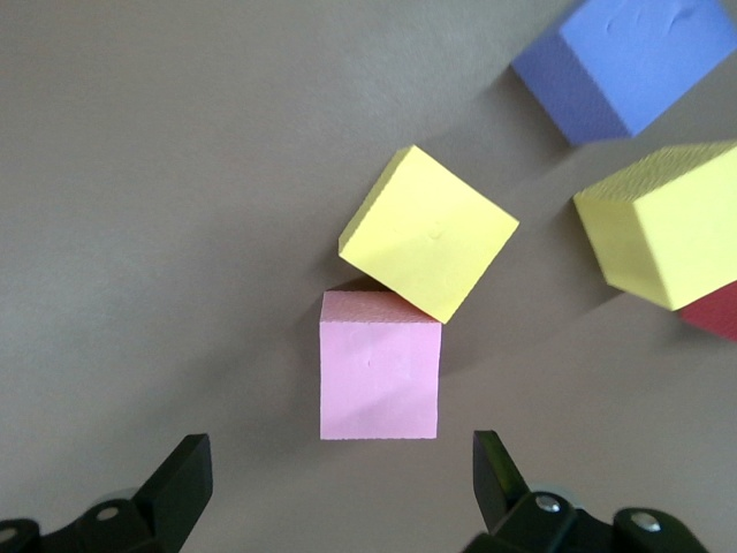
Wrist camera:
- Measure the spot at 230,347 to the tilted yellow block at pixel 428,234, straight line.
- Roughly 14.5cm.
- I'd like to know which is nearer the camera: the spot at 16,340 or the tilted yellow block at pixel 428,234.
- The tilted yellow block at pixel 428,234, it seems.
- farther from camera: the spot at 230,347 or the spot at 373,226?
- The spot at 230,347.
- What's the range from the camera to the spot at 585,17?
- 19.2cm.
- Depth of the spot at 181,520 from the viewer?
- 12.5cm or so.
- The spot at 380,226: more than 9cm from the lens or not? Return a boolean.
- true
- If I'm looking through this camera, how far away is the spot at 655,433?
- 30.3cm.
